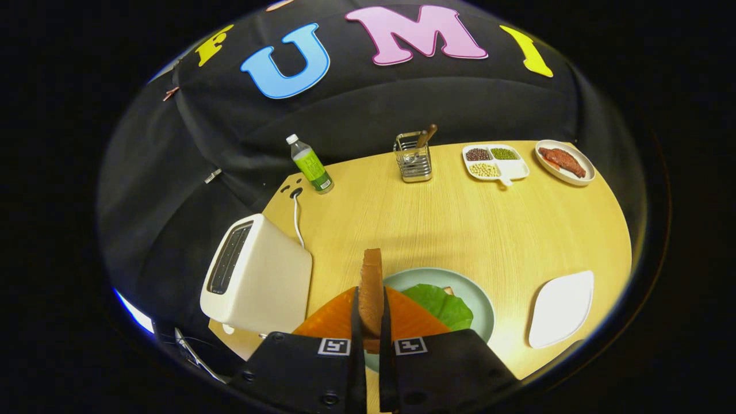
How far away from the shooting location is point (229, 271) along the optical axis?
0.723 feet

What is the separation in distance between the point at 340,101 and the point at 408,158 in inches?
13.26

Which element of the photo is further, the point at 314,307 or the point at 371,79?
the point at 371,79

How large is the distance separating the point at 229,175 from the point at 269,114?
434 mm

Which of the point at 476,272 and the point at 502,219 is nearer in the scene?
the point at 476,272

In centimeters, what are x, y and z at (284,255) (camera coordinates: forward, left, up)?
(28.1, 14.7, -7.7)

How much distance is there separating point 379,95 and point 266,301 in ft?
2.055

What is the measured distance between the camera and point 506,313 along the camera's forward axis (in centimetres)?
18.2

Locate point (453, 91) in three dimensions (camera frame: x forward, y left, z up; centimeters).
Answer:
(39.7, -23.6, 41.5)

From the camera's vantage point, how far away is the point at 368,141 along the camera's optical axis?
1.985 feet

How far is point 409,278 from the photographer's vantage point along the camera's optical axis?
25.7 centimetres

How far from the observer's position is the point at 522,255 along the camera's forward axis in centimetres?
22.9

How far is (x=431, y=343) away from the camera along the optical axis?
0.061 meters

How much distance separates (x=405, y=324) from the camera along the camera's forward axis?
0.288 feet

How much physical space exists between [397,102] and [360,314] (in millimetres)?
593

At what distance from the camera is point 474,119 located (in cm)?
45.9

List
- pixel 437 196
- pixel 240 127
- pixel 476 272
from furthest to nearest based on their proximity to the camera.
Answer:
pixel 240 127 > pixel 437 196 > pixel 476 272

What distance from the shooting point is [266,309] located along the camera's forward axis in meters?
0.202

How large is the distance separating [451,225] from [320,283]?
0.924 ft

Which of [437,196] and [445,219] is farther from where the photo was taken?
[437,196]

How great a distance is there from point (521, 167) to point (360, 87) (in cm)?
50.9

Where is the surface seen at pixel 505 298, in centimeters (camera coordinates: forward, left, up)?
(20.0, -19.4, -14.2)

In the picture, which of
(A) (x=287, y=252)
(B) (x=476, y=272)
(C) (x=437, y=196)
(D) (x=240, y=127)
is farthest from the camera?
(D) (x=240, y=127)
